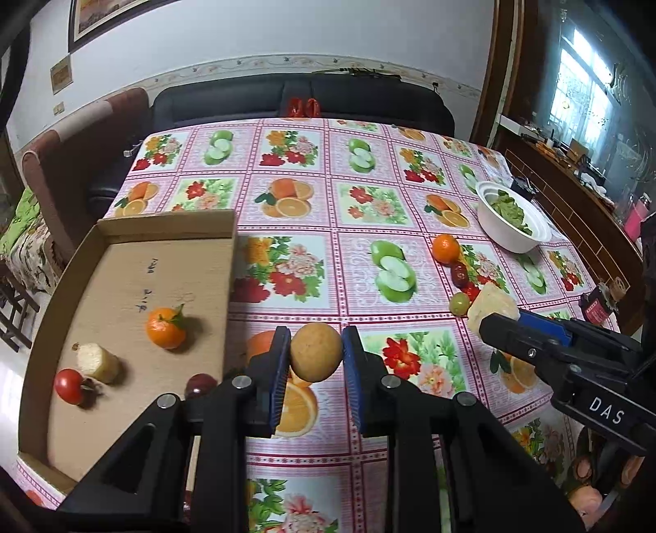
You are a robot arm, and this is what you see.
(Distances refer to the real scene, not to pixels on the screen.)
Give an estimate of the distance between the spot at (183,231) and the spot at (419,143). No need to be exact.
Around 469 mm, point to point.
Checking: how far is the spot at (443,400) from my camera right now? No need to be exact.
The camera is 70 mm from the spot at (443,400).
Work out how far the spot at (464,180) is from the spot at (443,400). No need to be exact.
Around 499 mm, point to point.
